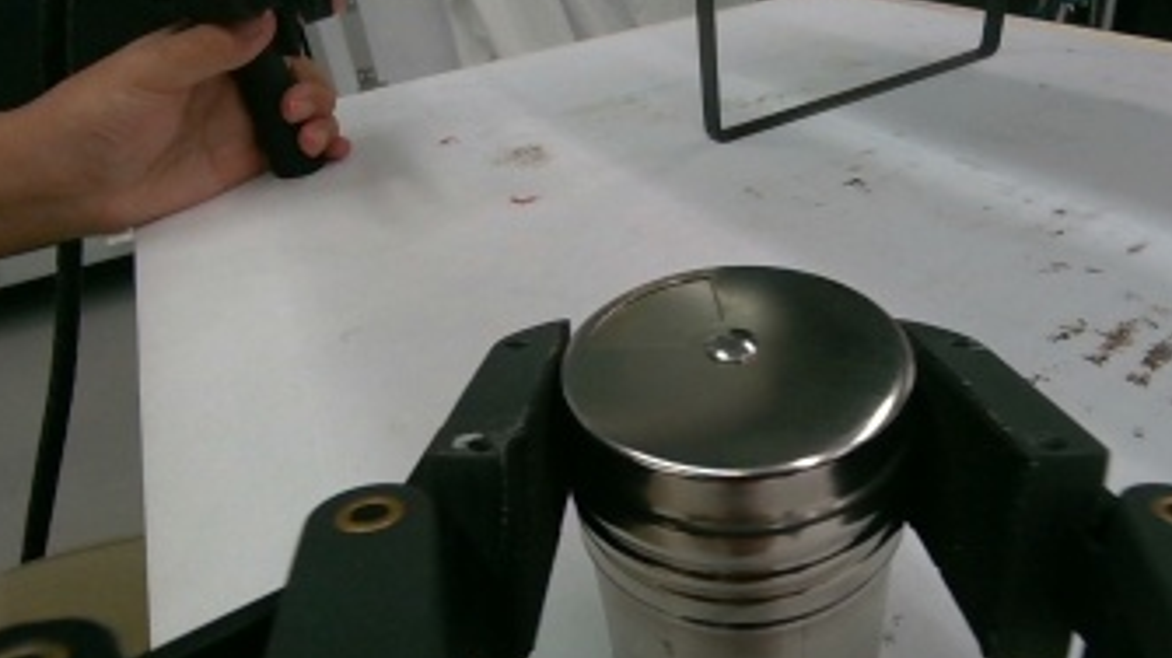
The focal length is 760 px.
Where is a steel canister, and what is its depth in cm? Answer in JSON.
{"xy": [736, 498], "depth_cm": 7.2}
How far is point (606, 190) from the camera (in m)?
0.32
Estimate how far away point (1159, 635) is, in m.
0.06
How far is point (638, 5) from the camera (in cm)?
183.1
